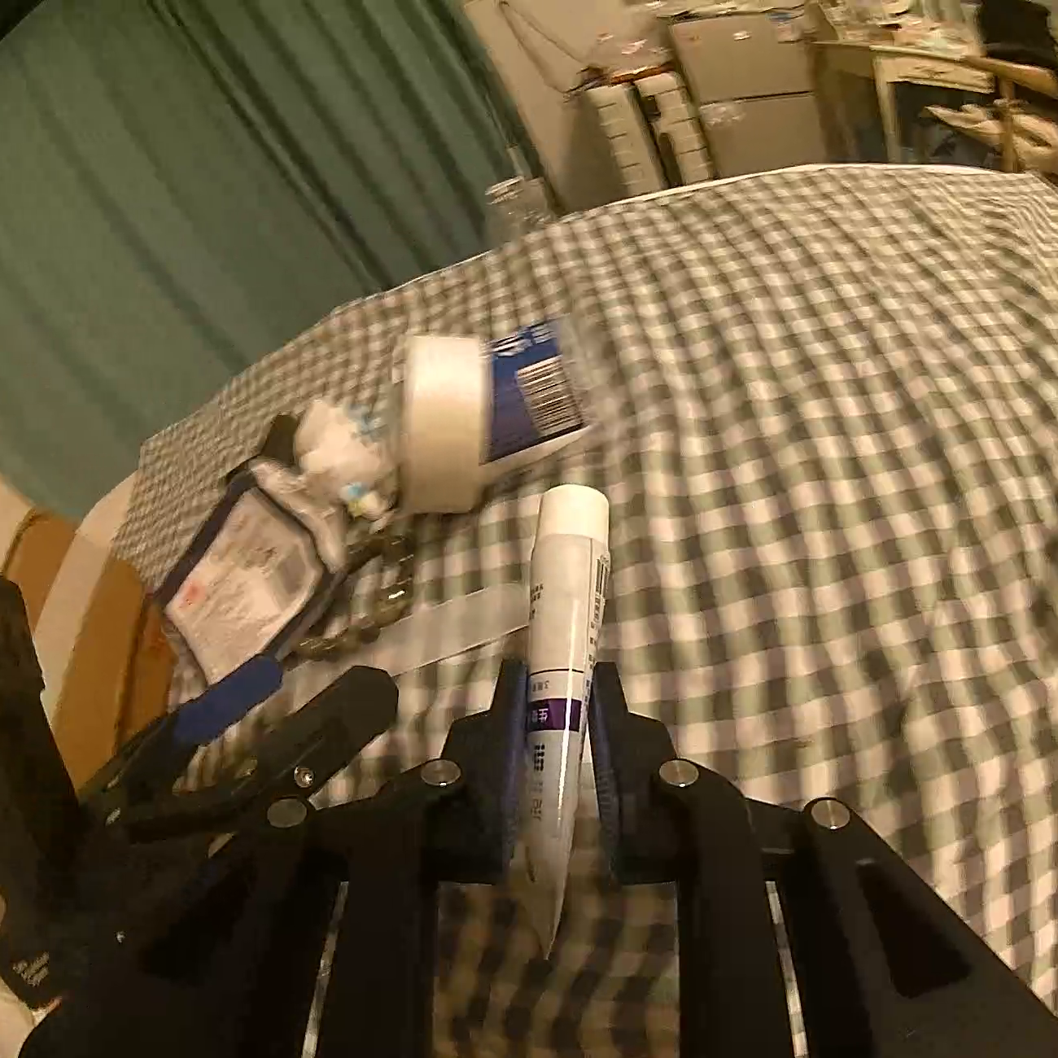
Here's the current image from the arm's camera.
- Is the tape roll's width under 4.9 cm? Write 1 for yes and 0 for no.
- 1
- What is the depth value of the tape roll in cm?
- 17.1 cm
